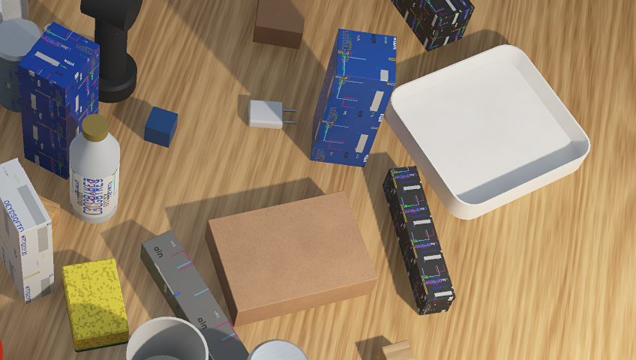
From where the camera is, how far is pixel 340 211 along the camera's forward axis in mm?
1577

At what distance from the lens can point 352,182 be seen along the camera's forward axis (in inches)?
65.16

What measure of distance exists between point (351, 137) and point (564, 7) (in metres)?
0.468

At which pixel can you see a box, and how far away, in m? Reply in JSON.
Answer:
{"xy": [280, 22], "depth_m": 1.724}

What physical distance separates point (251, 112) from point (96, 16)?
0.259 m

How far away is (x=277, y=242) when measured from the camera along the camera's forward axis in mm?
1539

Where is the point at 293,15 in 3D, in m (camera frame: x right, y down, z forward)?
(-0.034, -0.229, 1.734)

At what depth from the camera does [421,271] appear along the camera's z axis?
1552mm

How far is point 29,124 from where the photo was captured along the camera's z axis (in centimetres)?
151.8

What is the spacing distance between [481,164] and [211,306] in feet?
1.458

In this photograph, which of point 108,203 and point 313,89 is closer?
point 108,203

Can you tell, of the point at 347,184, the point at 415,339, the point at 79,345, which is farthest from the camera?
the point at 347,184

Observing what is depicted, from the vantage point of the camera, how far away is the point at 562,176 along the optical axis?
5.611ft

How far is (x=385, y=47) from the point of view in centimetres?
152.5

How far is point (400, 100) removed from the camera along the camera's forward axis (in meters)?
1.733

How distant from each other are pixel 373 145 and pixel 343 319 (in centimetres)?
26.6

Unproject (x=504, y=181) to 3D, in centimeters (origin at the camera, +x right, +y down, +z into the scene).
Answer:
(25.2, 0.3, 169.1)

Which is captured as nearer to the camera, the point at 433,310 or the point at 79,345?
the point at 79,345
